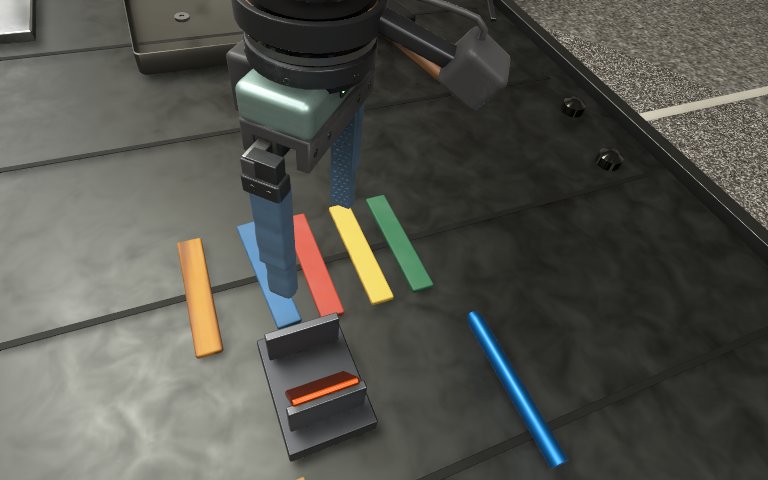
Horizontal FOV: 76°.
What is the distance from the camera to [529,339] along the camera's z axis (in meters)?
0.650

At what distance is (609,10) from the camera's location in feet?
10.540

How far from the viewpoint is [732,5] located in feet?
11.346

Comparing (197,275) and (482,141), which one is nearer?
(197,275)

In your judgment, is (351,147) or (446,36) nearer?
(351,147)

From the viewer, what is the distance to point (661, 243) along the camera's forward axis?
78.3 centimetres

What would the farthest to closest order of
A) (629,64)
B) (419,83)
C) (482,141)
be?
(629,64), (419,83), (482,141)

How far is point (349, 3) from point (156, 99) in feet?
2.611

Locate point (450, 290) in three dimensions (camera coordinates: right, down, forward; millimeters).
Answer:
(92, 70, 686)

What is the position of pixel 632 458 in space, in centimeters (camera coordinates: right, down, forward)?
(28.4, 25.0, 56.5)

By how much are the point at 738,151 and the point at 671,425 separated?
2.339 m

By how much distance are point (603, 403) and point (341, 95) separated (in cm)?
53.0

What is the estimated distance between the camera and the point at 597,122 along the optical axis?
3.188 ft

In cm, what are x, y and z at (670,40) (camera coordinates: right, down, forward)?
(175.8, -122.4, 303.4)

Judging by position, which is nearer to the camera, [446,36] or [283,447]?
[283,447]

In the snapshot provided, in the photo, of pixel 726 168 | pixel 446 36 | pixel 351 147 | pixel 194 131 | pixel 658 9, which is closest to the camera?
pixel 351 147

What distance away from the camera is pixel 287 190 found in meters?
0.251

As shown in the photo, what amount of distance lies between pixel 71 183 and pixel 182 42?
41.1 cm

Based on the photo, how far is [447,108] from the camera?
951mm

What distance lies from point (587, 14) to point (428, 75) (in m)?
2.679

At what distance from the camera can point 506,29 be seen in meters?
1.172

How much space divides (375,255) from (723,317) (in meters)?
0.503

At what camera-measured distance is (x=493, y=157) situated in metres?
0.874
